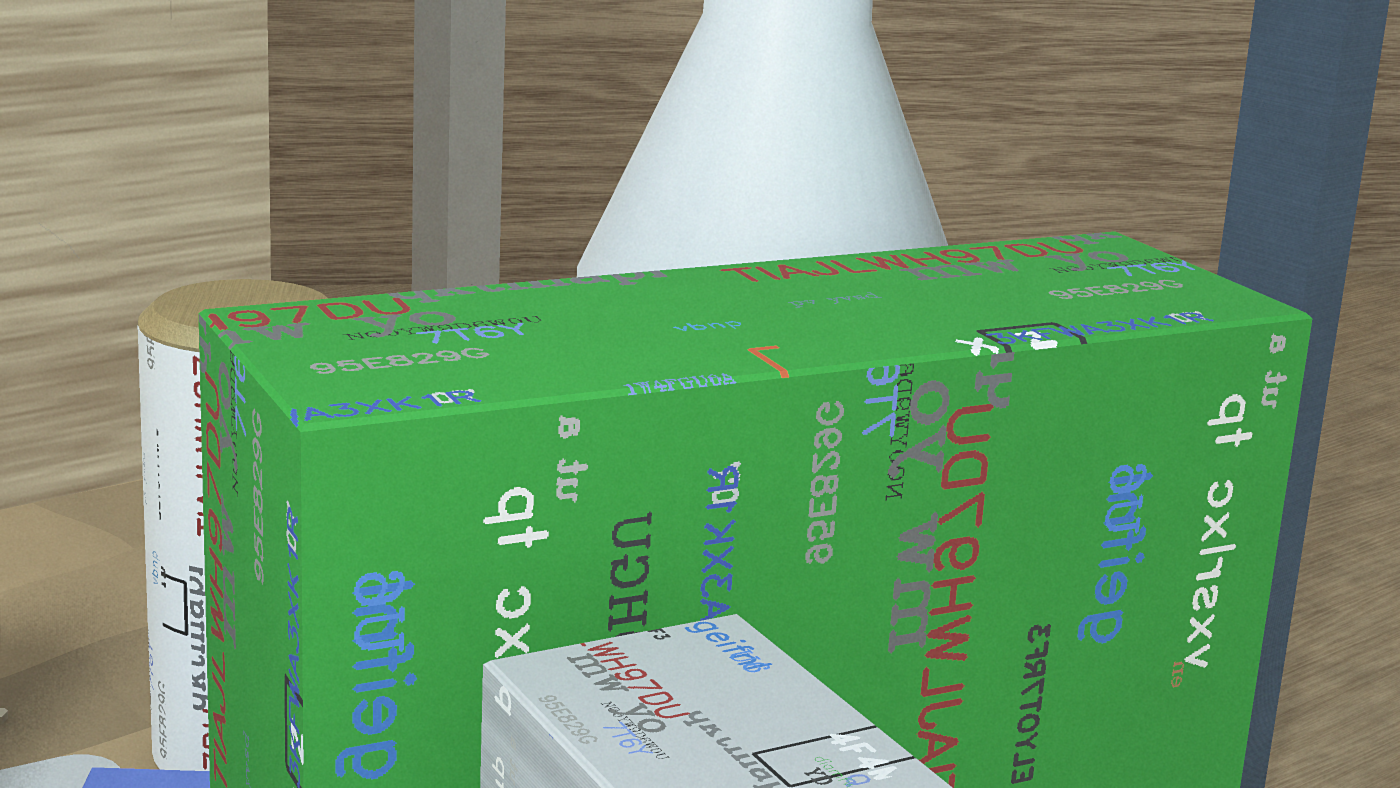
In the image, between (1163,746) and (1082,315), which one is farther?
(1163,746)

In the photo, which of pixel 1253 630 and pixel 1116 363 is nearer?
pixel 1116 363

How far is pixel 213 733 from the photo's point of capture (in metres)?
0.346

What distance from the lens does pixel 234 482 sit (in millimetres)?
316

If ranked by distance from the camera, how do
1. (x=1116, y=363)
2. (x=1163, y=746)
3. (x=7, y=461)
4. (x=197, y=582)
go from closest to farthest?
(x=1116, y=363), (x=1163, y=746), (x=197, y=582), (x=7, y=461)

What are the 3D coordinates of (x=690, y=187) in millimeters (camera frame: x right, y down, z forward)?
(-2, -38, 398)

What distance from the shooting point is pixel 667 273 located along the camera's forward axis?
0.357m

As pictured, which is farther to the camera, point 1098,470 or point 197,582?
point 197,582

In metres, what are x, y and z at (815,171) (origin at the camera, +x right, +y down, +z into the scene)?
(0.021, -0.040, 0.394)

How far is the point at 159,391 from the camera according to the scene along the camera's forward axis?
550 millimetres

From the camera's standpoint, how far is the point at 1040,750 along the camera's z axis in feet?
1.178

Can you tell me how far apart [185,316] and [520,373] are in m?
0.267

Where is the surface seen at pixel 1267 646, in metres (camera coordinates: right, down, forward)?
(0.450, 0.200, 1.719)

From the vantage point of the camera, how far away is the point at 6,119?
871mm

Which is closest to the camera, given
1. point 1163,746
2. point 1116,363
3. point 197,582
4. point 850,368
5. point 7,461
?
point 850,368

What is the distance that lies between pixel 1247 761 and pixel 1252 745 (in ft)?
0.046

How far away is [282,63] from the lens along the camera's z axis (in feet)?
10.171

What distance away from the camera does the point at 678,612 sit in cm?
31.7

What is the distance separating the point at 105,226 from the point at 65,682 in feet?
1.035

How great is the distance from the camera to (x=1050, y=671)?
35.4 cm

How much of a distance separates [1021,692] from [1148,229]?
323.3 centimetres

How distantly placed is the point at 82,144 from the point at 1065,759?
64.1cm

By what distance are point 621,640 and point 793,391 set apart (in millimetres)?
48
